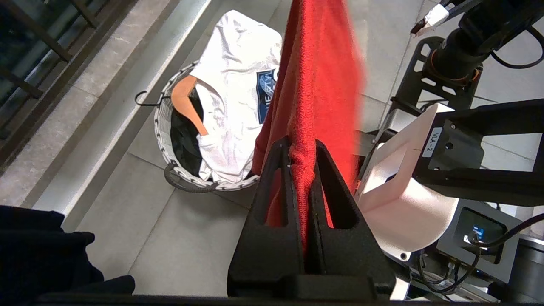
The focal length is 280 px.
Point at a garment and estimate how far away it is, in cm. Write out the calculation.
Location: (235, 71)
Opposite edges: (203, 179), (250, 19)
Size in the image = √((250 − 203)² + (179 − 19)²) = 167 px
Real size ≈ 43.0 cm
Depth = focal length × real size / size in the image = 280 × 43.0 / 167 = 72.1 cm
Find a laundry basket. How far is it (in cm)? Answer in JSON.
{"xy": [201, 186], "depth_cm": 68.5}
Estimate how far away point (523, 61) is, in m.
1.186
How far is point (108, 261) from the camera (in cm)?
95.1
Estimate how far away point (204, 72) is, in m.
0.722
